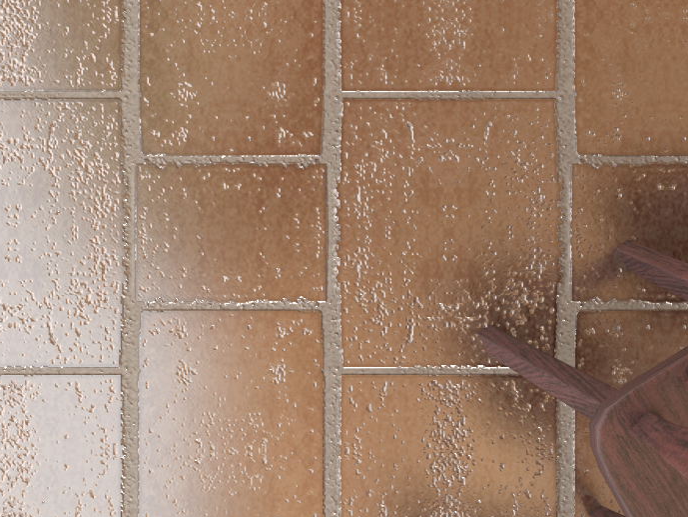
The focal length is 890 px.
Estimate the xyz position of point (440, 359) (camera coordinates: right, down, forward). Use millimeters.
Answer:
(182, 190, 1659)

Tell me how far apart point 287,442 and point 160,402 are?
0.82 ft

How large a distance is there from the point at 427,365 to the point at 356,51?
60 centimetres

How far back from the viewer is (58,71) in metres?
1.69

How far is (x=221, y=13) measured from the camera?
1680 millimetres

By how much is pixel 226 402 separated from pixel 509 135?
0.73 meters

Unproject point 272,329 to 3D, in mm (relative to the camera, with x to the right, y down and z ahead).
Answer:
(-135, 134, 1669)

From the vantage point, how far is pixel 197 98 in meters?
1.68

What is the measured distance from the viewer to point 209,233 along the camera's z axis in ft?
5.49

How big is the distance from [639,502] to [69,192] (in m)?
1.23

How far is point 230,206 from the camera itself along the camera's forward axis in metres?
1.67

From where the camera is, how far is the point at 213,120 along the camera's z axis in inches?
66.0

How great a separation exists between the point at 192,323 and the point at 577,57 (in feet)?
2.89

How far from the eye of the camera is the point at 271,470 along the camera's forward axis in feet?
5.46

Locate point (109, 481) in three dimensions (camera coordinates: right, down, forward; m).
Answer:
(-0.44, 0.42, 1.67)

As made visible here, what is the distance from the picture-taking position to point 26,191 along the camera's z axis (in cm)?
169

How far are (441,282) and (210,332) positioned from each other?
0.45 metres

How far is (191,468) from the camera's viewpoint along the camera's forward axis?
167 cm
